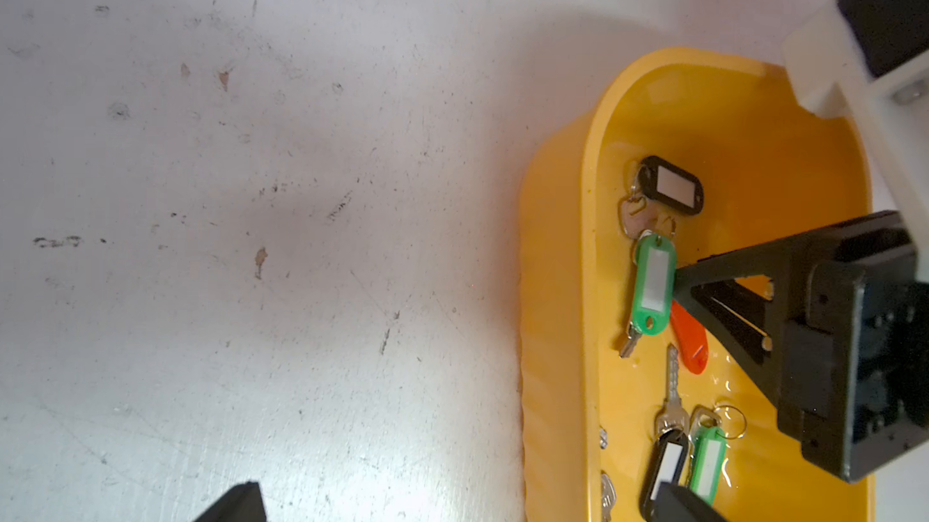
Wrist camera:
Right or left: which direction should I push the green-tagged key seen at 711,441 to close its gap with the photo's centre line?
left
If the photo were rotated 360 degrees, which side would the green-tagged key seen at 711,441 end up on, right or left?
right
